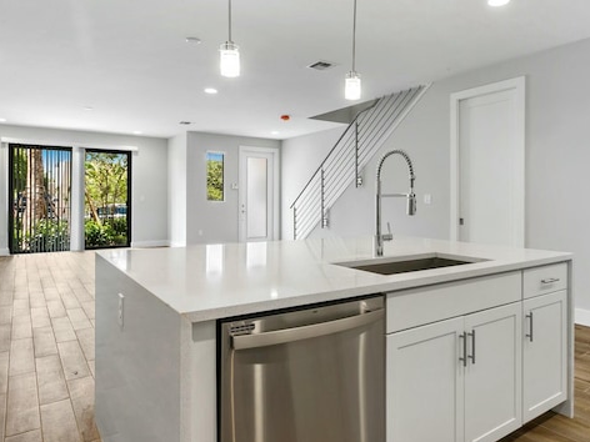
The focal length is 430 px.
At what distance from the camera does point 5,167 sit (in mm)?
9023

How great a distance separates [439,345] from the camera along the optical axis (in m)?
1.61

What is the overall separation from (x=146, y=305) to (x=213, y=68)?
403 centimetres

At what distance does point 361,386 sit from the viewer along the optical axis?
140 centimetres

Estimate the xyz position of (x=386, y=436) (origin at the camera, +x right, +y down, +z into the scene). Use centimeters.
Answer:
(32, 73, 148)

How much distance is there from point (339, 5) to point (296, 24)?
0.50 m

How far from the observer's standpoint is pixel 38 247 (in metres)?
9.43

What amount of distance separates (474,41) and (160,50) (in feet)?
9.83

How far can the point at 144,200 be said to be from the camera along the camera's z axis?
1038 centimetres

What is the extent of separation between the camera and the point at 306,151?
9.35 meters

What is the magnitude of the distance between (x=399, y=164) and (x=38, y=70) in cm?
439

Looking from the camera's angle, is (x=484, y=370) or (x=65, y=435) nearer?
(x=484, y=370)

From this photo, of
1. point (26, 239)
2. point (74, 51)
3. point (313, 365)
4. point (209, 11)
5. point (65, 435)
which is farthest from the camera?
point (26, 239)

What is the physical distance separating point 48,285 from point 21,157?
14.9 ft

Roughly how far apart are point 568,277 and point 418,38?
8.46 ft

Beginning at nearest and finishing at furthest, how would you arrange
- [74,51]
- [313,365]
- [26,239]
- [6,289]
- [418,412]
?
[313,365] < [418,412] < [74,51] < [6,289] < [26,239]

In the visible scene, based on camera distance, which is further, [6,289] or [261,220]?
[261,220]

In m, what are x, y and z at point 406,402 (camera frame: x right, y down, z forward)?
(0.40, 0.64, 1.53)

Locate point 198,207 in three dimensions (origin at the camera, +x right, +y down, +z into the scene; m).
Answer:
(-2.04, -0.29, 9.54)

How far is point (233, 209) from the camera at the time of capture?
392 inches

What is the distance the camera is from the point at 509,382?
185 cm

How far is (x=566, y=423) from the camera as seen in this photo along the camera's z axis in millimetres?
2101

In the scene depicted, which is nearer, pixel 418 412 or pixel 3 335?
pixel 418 412
